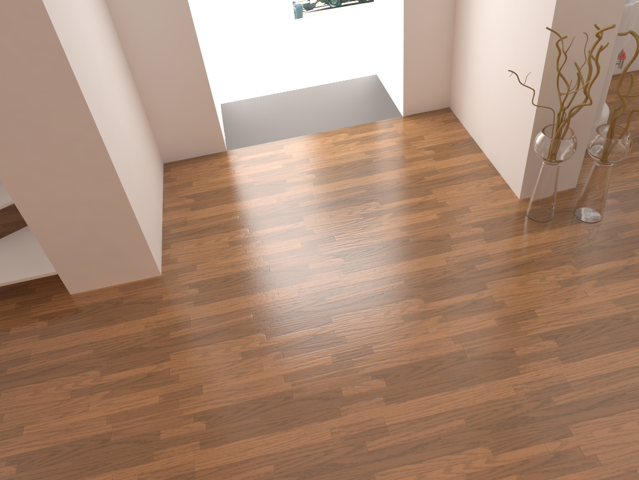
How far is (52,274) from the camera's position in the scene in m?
2.92

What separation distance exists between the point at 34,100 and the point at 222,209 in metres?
1.35

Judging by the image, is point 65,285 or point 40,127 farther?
point 65,285

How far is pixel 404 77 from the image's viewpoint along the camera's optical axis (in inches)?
150

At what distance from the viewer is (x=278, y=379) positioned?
2512 millimetres

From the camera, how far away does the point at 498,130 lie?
10.9ft

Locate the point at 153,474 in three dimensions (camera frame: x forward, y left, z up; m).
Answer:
(2.24, 0.67, -0.95)

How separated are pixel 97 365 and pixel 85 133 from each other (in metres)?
1.10

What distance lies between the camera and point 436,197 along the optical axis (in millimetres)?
3327

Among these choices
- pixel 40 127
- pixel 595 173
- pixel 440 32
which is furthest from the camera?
pixel 440 32

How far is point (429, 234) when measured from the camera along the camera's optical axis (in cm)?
310

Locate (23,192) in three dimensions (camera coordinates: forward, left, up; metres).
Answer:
(2.57, 1.38, 0.22)

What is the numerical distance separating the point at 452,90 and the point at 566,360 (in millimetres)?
2180

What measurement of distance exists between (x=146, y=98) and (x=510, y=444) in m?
2.88

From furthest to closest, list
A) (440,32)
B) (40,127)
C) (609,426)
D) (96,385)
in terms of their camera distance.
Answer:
(440,32) > (96,385) > (40,127) > (609,426)

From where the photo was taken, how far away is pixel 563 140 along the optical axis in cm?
270

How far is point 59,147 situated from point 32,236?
93 cm

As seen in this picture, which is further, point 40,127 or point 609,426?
point 40,127

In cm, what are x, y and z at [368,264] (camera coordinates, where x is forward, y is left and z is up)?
(298, -26, -13)

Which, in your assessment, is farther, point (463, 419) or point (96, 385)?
point (96, 385)

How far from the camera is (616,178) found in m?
3.28

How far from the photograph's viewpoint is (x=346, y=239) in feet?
10.3

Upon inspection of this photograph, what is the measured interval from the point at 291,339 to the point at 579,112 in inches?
74.8
